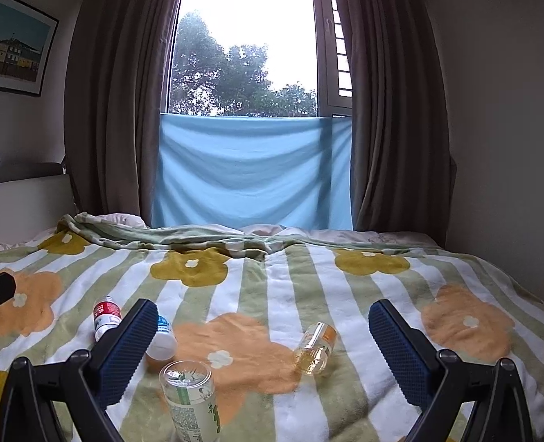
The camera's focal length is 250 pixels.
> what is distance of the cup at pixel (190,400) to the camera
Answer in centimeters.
20.6 centimetres.
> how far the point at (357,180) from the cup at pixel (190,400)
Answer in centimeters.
117.5 centimetres.
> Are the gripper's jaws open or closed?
The jaws are open, with a wide gap between them.
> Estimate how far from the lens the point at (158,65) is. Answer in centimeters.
98.0 centimetres.
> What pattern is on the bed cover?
Stripes with large flowers
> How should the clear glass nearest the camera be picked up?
Grip it gently around its sides and keep it upright, as it may be breakable.
